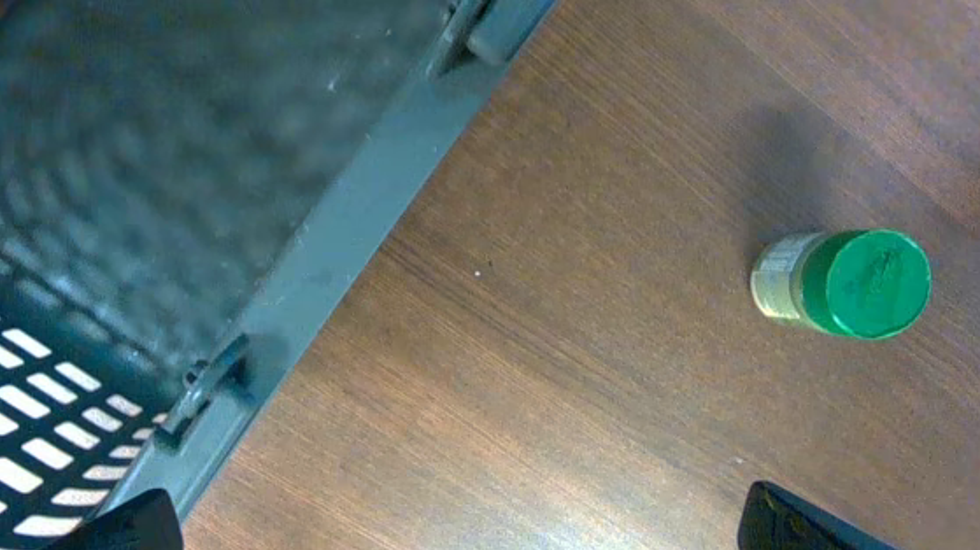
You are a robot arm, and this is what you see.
- Before the grasp: does the green-lidded jar fit within a 10 cm grip aperture?
- Yep.
- Where along the depth axis is the green-lidded jar, counting from the camera (centimetres)?
- 33.7 cm.
